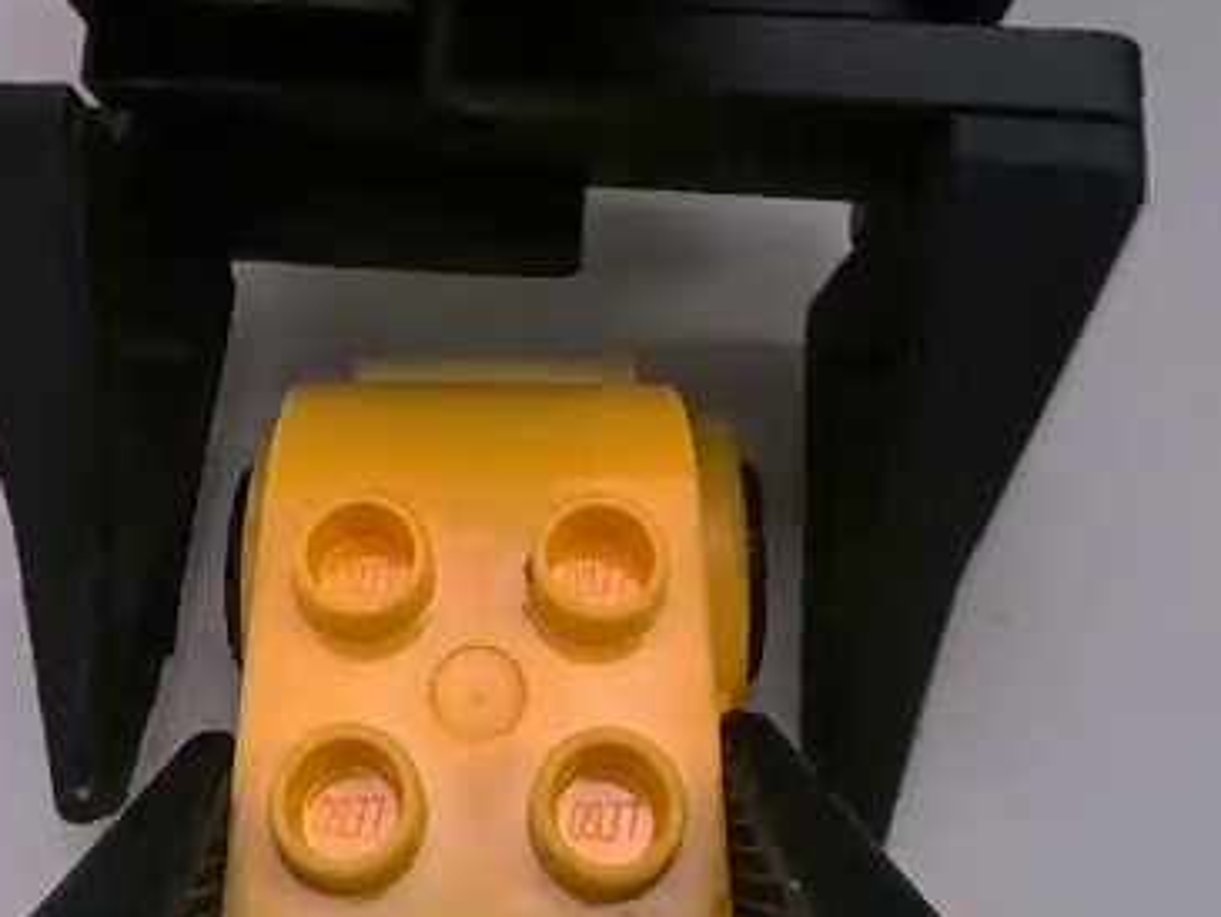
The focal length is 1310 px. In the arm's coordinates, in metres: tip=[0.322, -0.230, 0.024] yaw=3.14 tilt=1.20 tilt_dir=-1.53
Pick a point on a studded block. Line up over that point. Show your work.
Studded block: at (480, 681)
Where the gripper would land: (477, 797)
Error right in the picture ≈ 0.002 m
Error up in the picture ≈ 0.002 m
Picture right, in the arm's axes = (cos(yaw), sin(yaw)) = (cos(3.14), sin(3.14)) = (-1.000, 0.002)
Picture up, in the arm's axes = (-sin(yaw), cos(yaw)) = (-0.002, -1.000)
Move = error right × picture right + error up × picture up = 0.002 × (-1.000, 0.002) + 0.002 × (-0.002, -1.000) = (-0.002, -0.002) m
Target = tip + move = (0.322, -0.230) + (-0.002, -0.002) = (0.320, -0.232) m
Length of the move = √((-0.002)² + (-0.002)²) = 0.003 m
Lined up before the move (within 0.02 m)? 0.003 < 0.02, so yes
